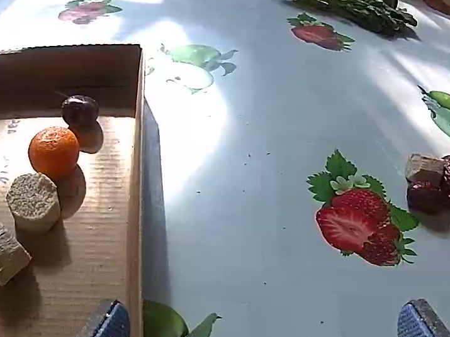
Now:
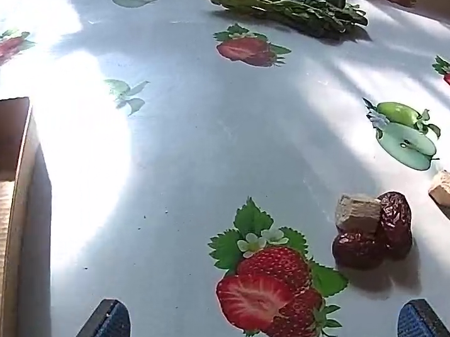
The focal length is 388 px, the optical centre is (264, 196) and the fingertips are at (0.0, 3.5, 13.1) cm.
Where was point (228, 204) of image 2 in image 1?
[319, 152]
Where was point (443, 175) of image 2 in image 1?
out of view
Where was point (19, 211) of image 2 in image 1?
[139, 137]
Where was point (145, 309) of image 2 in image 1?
[255, 228]
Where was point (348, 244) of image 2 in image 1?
[420, 189]
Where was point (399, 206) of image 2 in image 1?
out of view
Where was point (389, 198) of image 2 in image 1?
[449, 159]
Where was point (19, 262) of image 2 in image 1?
[142, 180]
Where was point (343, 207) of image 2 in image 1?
[414, 163]
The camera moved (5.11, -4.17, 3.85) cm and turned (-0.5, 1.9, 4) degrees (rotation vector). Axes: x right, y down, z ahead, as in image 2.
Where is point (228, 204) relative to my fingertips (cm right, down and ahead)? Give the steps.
Same point in image 1: (319, 152)
Lens distortion: small
Corrected for the turn = (319, 152) rotated by (0.5, -1.9, -4) degrees = (303, 145)
Disparity in x = 303 - 228 = 75 px
Pixels from centre = 303 - 264 = 39 px
Depth = (focal length * move right - pixels from centre * move ahead) / disparity = (388 * 5.11 - 39 * 3.85) / 75 = (1982.68 - 150.15) / 75 = 1832.53 / 75 = 24.4 cm
Right of the camera = (x - centre x) * depth / focal length = (228 - 264) * 24.4 / 388 = -2.3 cm
Down from the camera = (y - centre y) * depth / focal length = (204 - 196) * 24.4 / 388 = 0.5 cm
Offset = (right, down, depth) - fingertips = (-2.3, 0.5, 24.4) - (0.0, 3.5, 13.1) = (-2.3, -3.0, 11.3) cm
Would closing now pinch that exact spot? no
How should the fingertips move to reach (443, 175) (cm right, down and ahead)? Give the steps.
Same point in image 1: out of view, so can't triangulate
Depth ≈ 27.2 cm
Right of the camera ≈ 13.6 cm
Down from the camera ≈ -1.6 cm
Offset = (right, down, depth) - fingertips = (13.6, -1.6, 27.2) - (0.0, 3.5, 13.1) = (13.6, -5.1, 14.1) cm
Would closing now pinch that exact spot? no
